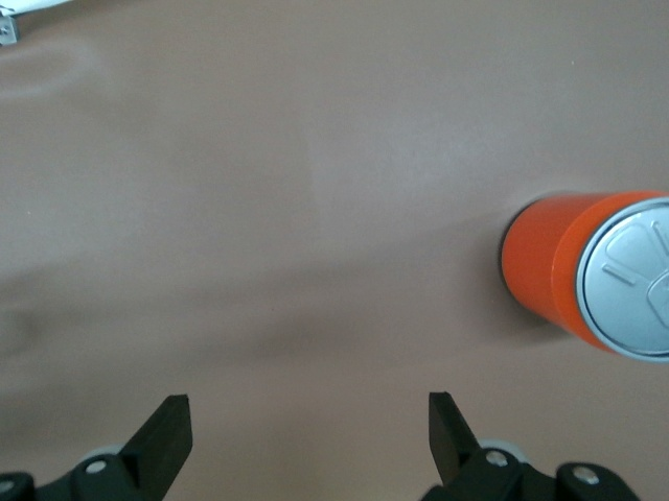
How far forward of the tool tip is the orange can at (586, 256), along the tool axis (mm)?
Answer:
236 millimetres.
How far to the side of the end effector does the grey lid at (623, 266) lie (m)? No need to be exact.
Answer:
0.30 metres right.
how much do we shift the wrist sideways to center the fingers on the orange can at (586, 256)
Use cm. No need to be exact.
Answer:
26 centimetres right.
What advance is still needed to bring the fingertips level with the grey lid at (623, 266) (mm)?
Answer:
233 millimetres.
